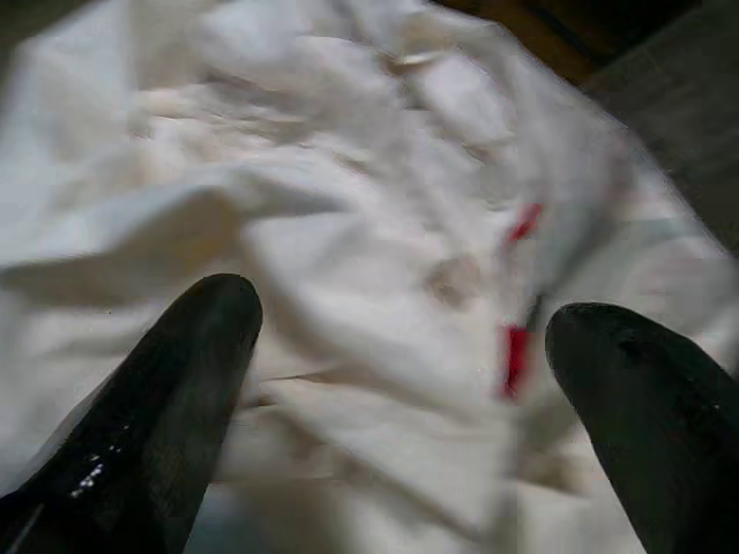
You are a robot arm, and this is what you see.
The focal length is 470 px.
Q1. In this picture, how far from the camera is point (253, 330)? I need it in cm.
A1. I'd say 10.3 cm.

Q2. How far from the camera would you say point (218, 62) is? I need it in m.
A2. Roughly 0.217 m from the viewpoint.

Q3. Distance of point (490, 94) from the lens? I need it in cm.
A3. Maybe 29.0 cm.

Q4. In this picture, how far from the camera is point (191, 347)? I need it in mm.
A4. Its depth is about 72 mm.

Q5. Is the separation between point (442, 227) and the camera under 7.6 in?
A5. no

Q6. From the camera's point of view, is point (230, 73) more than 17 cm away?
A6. yes

